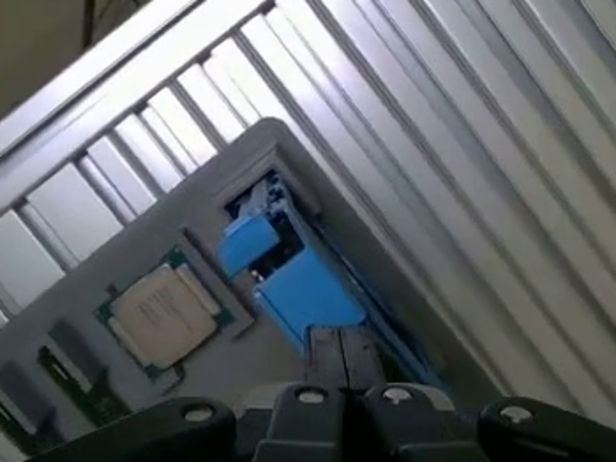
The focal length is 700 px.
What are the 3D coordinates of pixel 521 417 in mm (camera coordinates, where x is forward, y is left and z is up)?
(111, -33, -29)

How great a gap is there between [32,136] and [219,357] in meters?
0.147

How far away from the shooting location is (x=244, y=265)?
0.618ft

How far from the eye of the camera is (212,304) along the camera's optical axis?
1.114ft

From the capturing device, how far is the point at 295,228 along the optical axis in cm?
20.6

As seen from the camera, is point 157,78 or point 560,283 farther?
point 560,283

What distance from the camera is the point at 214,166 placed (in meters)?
0.342

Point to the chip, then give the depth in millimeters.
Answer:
[161,312], 339 millimeters

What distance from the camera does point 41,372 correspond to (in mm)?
357

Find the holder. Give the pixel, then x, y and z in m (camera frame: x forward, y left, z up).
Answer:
[179, 203], at (0.345, 0.064, 0.014)

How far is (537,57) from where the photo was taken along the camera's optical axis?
0.341 m

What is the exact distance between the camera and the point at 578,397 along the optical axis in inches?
14.84

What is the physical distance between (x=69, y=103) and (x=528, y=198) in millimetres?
237

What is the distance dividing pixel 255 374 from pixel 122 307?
76 millimetres

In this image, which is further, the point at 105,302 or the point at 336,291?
the point at 105,302

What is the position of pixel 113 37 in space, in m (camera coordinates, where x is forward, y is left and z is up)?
(0.334, 0.096, 0.096)

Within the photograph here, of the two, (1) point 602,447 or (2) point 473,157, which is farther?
(2) point 473,157

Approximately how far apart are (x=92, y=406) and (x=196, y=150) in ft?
0.437

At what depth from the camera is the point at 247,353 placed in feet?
1.179
